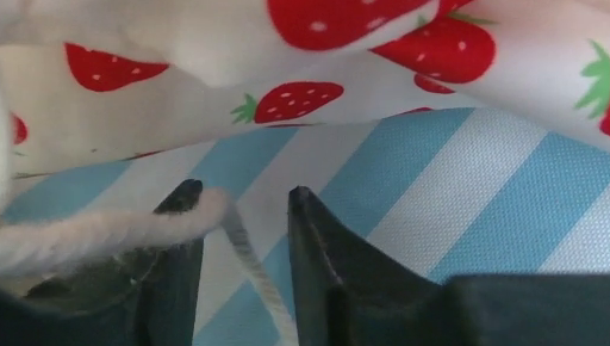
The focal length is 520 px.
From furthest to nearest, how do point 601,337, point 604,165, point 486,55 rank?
1. point 604,165
2. point 486,55
3. point 601,337

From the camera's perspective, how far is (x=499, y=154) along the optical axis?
0.155 m

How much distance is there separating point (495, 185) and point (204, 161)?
0.091m

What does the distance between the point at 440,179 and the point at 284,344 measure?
0.066m

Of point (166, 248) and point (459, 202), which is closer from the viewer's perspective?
point (166, 248)

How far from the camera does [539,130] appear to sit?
155 mm

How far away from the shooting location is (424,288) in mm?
80

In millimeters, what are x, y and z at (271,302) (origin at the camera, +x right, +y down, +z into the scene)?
(-10, 38, 156)

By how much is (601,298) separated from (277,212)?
13.1 cm

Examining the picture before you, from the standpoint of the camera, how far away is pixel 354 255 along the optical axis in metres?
0.095

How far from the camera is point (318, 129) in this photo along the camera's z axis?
16.9 centimetres

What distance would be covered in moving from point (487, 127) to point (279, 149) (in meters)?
0.064

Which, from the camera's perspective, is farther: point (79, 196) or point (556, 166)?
point (79, 196)

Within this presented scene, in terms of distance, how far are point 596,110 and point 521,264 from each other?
0.079 metres

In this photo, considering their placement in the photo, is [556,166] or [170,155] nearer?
[556,166]

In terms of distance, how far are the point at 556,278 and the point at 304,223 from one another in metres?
0.077

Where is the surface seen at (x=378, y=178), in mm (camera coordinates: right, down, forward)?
(22, 1, 161)

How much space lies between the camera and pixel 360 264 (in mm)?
91

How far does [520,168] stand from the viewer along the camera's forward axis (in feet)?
0.501

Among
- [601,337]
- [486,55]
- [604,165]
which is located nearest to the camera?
[601,337]

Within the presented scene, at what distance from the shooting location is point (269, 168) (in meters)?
0.169

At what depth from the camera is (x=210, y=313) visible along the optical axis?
0.527ft

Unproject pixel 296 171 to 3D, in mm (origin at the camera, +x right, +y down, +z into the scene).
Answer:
(-3, -1, 167)
